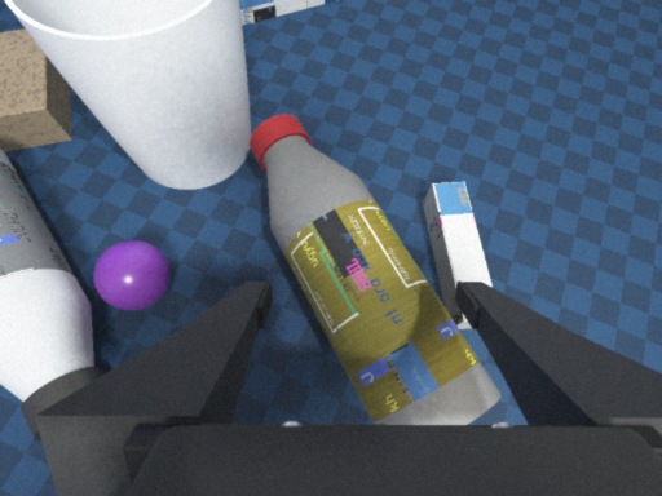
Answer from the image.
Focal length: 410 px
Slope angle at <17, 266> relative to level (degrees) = 33
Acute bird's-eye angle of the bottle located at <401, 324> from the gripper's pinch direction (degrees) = 62
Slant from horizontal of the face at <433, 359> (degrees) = 5
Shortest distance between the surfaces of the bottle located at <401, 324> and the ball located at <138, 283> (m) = 0.05
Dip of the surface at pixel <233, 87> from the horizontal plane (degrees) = 86
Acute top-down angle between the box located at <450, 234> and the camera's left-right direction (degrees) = 84
